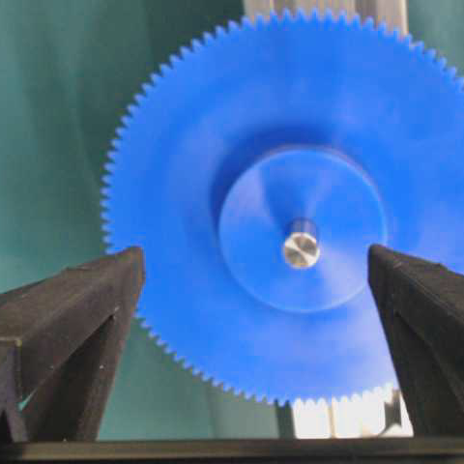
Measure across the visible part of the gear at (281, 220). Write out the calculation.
Actual span: about 15.2 cm
Opposite edges: (162, 344), (440, 58)
Span in pixels = sqrt((440 - 162)^2 + (344 - 58)^2) = 399 px
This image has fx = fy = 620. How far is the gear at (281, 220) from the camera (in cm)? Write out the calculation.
Distance from the camera = focal length * actual span / span in pixels = 620 * 15.2 / 399 = 23.6 cm
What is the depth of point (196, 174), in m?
0.229
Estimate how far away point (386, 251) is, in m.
0.150
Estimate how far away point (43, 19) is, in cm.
26.3
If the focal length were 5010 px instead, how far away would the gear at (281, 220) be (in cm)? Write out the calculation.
Distance from the camera = focal length * actual span / span in pixels = 5010 * 15.2 / 399 = 190.9 cm
